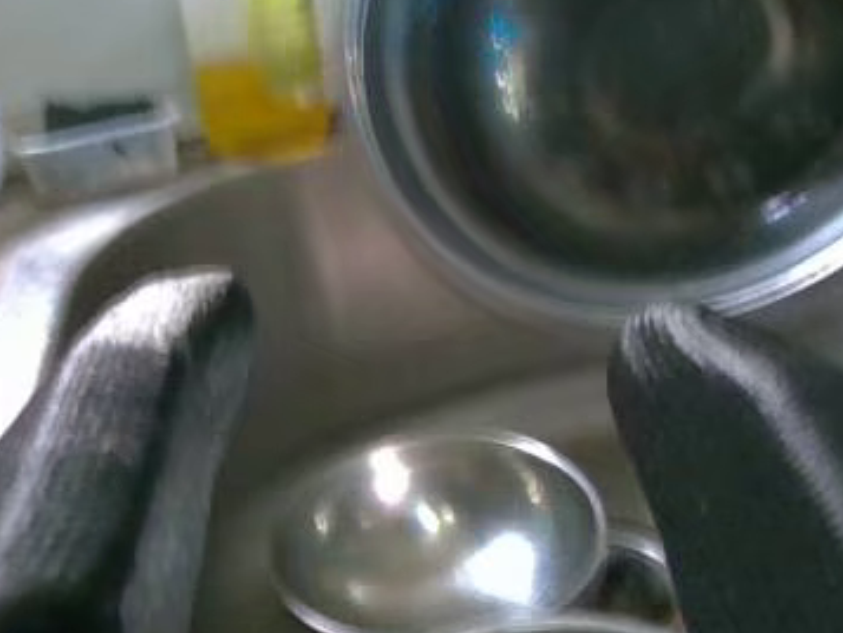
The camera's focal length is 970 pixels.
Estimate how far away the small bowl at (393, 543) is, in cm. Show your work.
Actual span ≈ 15.0 cm
Endpoints: (272, 574), (595, 494)
Apparent span = √((595 - 272)² + (574 - 494)²) = 333 px
Distance = focal length · actual span / apparent span = 970 · 15.0 / 333 = 43.7 cm
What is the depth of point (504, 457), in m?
0.482
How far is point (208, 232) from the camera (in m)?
0.492
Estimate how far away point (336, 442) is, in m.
0.536
